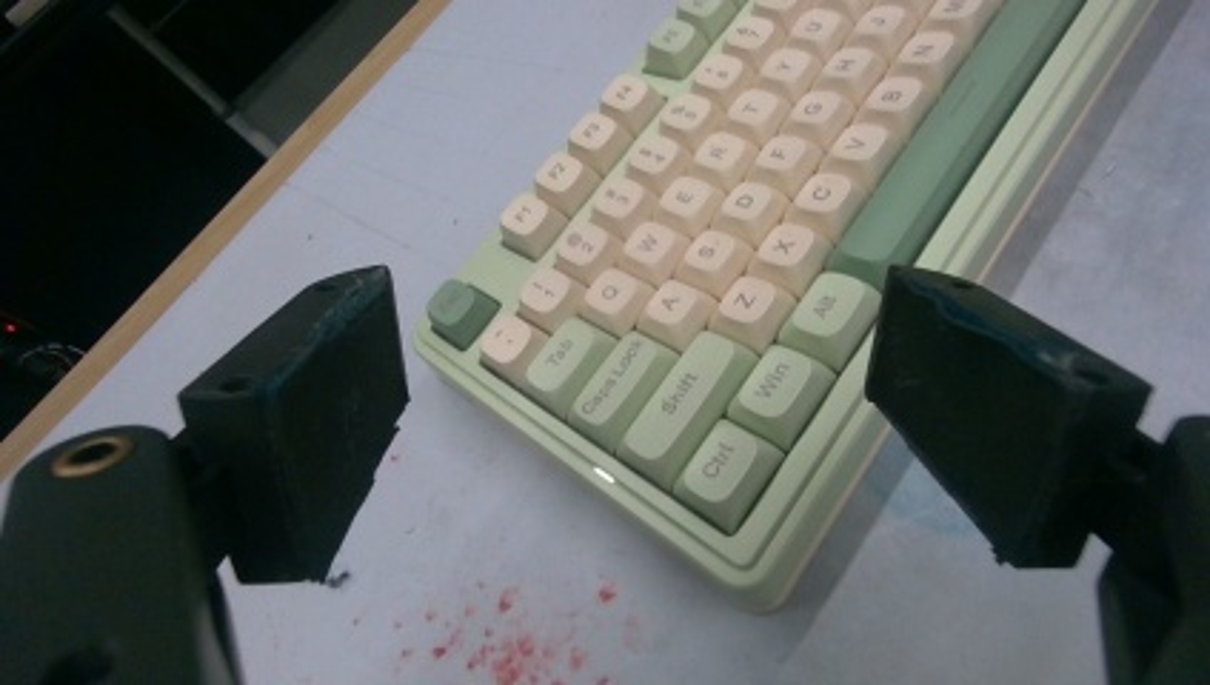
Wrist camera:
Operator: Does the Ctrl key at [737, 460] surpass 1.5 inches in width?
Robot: No.
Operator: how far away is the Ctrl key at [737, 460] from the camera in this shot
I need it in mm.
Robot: About 142 millimeters.
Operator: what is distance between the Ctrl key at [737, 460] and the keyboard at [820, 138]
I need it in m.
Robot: About 0.101 meters.
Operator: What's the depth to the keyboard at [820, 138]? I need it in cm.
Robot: About 18.1 centimeters.
